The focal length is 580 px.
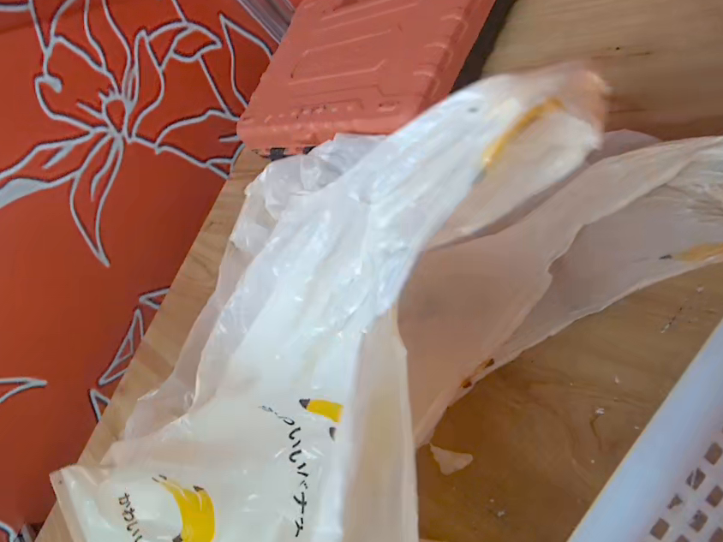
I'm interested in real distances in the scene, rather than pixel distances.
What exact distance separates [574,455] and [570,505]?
2.6 centimetres

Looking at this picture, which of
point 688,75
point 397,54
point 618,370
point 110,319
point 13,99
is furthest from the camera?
point 110,319

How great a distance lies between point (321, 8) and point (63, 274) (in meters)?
0.429

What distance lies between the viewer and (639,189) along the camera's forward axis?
36.4 cm

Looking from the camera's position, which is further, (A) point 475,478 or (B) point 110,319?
(B) point 110,319

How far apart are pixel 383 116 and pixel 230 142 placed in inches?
14.07

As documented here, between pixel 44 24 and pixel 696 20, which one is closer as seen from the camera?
pixel 696 20

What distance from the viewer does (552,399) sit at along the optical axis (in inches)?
14.92

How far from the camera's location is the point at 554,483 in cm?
35.5

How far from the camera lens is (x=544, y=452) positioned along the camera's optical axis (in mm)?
367

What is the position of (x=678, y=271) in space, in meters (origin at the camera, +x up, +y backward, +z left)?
(-0.001, -0.375, -0.168)

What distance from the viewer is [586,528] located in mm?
235

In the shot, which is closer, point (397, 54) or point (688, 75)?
point (688, 75)

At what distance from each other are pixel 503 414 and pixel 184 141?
548 millimetres

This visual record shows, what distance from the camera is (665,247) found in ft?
1.236

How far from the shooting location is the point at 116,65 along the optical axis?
675 mm

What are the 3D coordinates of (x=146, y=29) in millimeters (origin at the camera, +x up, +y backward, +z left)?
(288, -696, 274)

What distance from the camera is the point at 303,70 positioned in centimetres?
63.3

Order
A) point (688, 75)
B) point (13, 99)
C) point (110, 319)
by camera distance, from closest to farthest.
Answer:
point (688, 75) → point (13, 99) → point (110, 319)

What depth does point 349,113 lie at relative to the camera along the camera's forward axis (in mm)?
545

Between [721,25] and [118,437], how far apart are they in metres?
0.633

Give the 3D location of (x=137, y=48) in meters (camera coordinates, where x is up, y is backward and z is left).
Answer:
(0.265, -0.690, 0.285)

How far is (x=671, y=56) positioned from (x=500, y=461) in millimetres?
278
